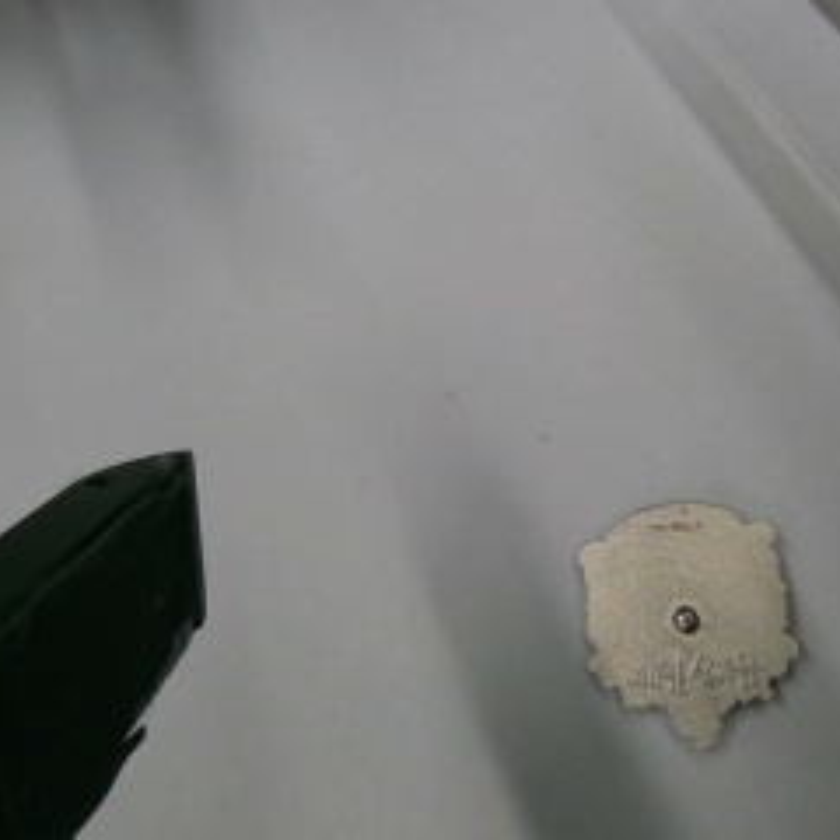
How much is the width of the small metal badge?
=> Around 3.3 cm
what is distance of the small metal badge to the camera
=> Around 13.4 cm
